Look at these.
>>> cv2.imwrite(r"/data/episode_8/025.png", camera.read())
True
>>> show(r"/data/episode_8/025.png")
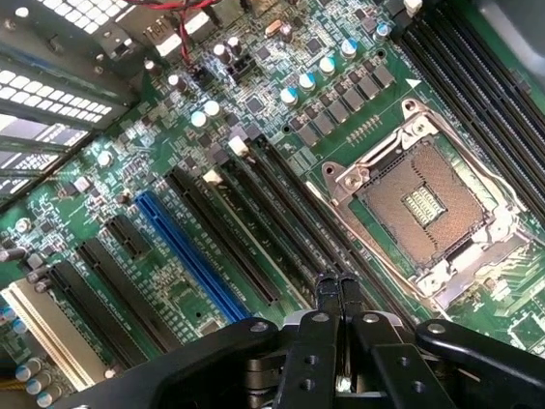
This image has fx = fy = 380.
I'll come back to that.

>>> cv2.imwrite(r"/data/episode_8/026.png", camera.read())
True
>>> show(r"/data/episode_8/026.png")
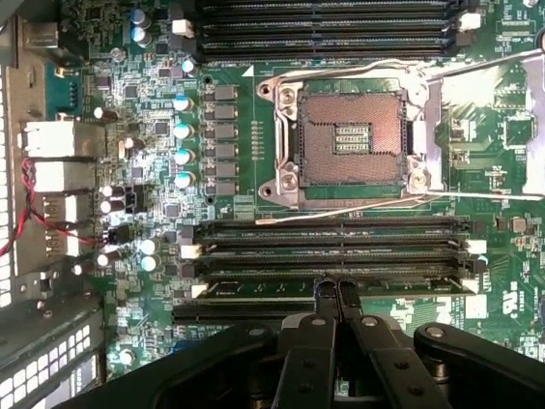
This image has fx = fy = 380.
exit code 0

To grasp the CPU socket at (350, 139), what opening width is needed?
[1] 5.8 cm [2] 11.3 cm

[1]

